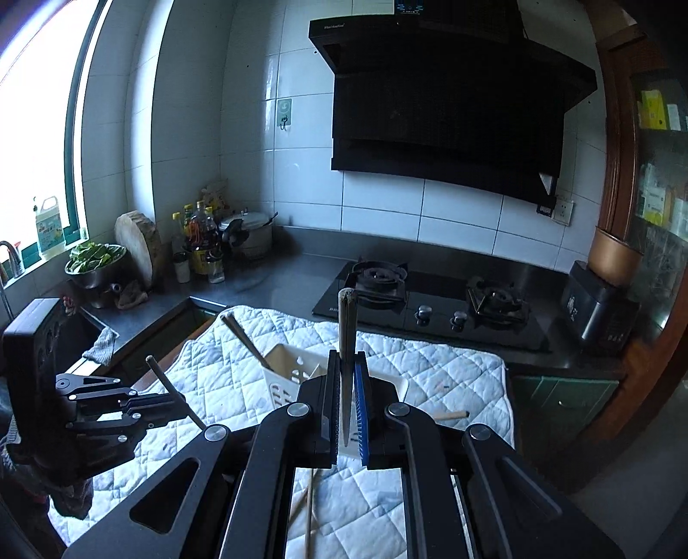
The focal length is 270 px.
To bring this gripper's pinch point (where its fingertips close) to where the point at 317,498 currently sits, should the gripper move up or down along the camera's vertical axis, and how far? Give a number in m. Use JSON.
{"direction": "down", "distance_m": 0.250}

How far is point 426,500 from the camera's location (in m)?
0.042

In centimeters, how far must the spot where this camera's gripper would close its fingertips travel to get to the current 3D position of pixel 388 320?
62.6

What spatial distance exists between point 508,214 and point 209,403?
114.1cm

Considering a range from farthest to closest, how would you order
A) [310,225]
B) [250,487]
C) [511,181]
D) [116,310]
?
[310,225] > [511,181] > [116,310] > [250,487]

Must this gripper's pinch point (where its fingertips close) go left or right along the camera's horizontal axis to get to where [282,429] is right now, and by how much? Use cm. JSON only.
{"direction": "left", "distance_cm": 1.8}

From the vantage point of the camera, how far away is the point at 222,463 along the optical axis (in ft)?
0.176

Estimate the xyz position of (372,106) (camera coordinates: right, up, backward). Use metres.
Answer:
(0.105, 0.661, -0.770)

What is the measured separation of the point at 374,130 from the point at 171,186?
838 millimetres

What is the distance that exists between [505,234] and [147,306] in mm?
1368

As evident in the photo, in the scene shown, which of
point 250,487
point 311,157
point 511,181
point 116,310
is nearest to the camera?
point 250,487

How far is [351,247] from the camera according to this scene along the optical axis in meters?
1.111

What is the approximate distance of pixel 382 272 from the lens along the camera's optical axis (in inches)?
35.58

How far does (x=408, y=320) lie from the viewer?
741mm

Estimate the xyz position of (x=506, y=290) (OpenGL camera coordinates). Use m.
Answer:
(0.587, 0.010, -0.820)

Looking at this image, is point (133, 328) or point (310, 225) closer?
point (133, 328)

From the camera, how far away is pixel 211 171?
1073 millimetres

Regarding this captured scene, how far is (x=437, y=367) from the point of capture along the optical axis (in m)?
0.535

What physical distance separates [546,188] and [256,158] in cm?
123.7

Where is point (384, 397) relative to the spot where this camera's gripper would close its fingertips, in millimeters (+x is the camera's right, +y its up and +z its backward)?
(13, 0, 42)

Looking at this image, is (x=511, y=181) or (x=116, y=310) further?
(x=511, y=181)

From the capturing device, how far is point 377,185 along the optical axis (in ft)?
3.243

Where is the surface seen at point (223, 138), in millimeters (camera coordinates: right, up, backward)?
(-588, 763, -1055)

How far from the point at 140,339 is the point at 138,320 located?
0.274 ft

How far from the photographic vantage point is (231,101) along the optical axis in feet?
3.136

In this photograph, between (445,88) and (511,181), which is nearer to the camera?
(445,88)

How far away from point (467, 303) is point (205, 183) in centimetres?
123.0
